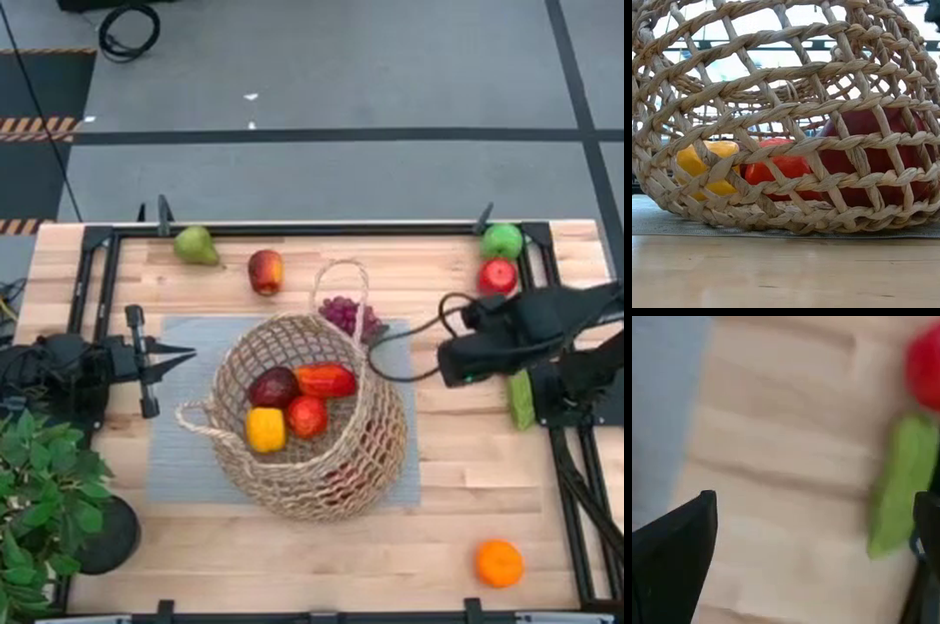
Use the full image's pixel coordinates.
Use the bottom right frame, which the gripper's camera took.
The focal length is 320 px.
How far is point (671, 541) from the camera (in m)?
0.072
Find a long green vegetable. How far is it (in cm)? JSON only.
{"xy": [900, 483], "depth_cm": 26.2}
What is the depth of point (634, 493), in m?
0.282
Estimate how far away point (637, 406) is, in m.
0.273
